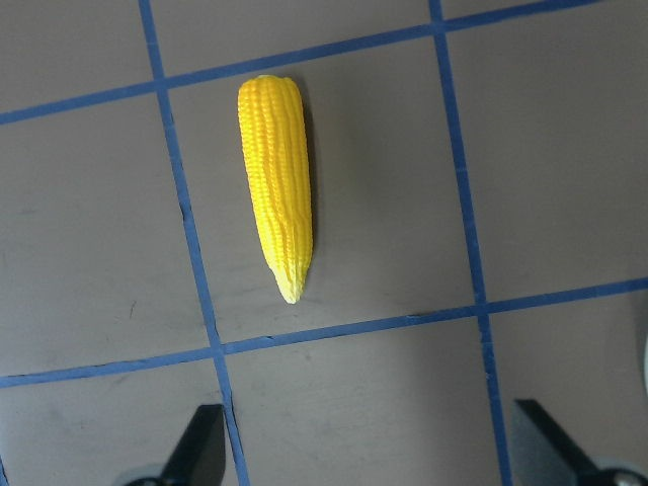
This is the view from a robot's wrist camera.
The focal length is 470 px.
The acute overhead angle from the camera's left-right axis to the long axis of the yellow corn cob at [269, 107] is 84°.
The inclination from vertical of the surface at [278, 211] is 84°.
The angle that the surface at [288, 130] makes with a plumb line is 52°.
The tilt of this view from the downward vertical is 8°.
